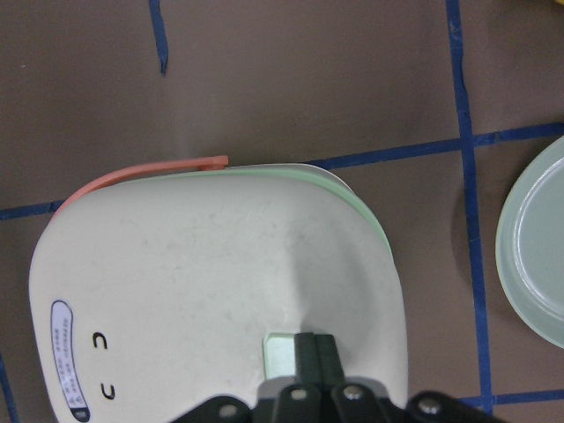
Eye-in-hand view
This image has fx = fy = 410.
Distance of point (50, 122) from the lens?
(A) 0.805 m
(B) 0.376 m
(B)
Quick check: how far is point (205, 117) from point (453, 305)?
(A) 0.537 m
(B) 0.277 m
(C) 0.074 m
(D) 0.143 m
(B)
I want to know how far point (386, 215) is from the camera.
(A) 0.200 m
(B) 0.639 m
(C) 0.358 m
(C)
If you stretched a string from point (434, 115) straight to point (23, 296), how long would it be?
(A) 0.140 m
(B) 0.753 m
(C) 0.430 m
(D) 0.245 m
(C)
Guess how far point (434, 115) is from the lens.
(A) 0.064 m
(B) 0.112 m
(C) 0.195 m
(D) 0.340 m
(D)
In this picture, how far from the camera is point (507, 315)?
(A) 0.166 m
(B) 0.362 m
(B)
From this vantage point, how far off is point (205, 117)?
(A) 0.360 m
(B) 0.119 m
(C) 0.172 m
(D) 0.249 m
(A)
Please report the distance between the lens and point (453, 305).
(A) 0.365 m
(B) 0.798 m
(A)
